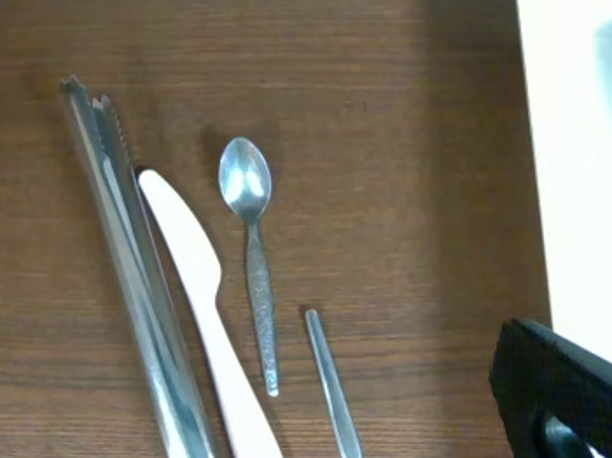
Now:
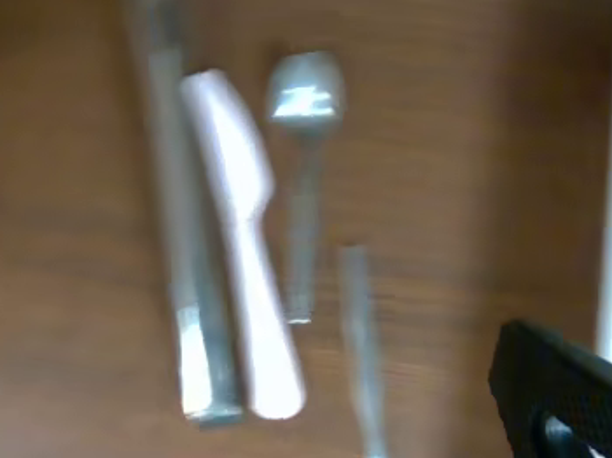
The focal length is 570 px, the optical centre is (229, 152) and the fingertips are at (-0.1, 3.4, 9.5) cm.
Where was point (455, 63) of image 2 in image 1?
[375, 123]
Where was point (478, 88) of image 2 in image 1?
[399, 142]
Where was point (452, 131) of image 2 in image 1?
[383, 188]
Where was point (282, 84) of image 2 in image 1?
[217, 171]
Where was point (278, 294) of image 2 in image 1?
[248, 370]
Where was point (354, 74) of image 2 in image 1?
[281, 149]
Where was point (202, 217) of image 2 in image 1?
[168, 305]
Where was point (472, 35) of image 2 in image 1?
[388, 94]
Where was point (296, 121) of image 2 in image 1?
[236, 203]
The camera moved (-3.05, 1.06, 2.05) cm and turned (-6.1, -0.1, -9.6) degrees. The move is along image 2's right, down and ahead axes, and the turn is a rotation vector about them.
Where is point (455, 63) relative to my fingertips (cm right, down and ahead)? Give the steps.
Match in image 1: (375, 123)
Lens distortion: small
Corrected for the turn = (375, 123) rotated by (6.1, 0.1, 9.6) degrees = (385, 87)
Disparity in x = 385 - 455 = -70 px
Pixels from centre = 385 - 229 = 156 px
Depth = (focal length * move right - pixels from centre * move ahead) / disparity = (570 * (-3.05) - 156 * 2.05) / (-70) = (-1738.5 - 319.8) / (-70) = -2058.3 / (-70) = 29.4 cm
Right of the camera = (x - centre x) * depth / focal length = (455 - 229) * 29.4 / 570 = 11.7 cm
Down from the camera = (y - centre y) * depth / focal length = (63 - 152) * 29.4 / 570 = -4.6 cm
Offset = (right, down, depth) - fingertips = (11.7, -4.6, 29.4) - (-0.1, 3.4, 9.5) = (11.8, -8.0, 19.9) cm
Would the fingertips close on that exact spot? no
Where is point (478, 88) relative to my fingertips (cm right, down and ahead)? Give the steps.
Match in image 1: (399, 142)
Lens distortion: small
Corrected for the turn = (399, 142) rotated by (6.1, 0.1, 9.6) degrees = (405, 110)
Disparity in x = 405 - 478 = -73 px
Pixels from centre = 405 - 229 = 176 px
Depth = (focal length * move right - pixels from centre * move ahead) / disparity = (570 * (-3.05) - 176 * 2.05) / (-73) = (-1738.5 - 360.8) / (-73) = -2099.3 / (-73) = 28.8 cm
Right of the camera = (x - centre x) * depth / focal length = (478 - 229) * 28.8 / 570 = 12.6 cm
Down from the camera = (y - centre y) * depth / focal length = (88 - 152) * 28.8 / 570 = -3.2 cm
Offset = (right, down, depth) - fingertips = (12.6, -3.2, 28.8) - (-0.1, 3.4, 9.5) = (12.7, -6.6, 19.3) cm
Would the fingertips close on that exact spot? no
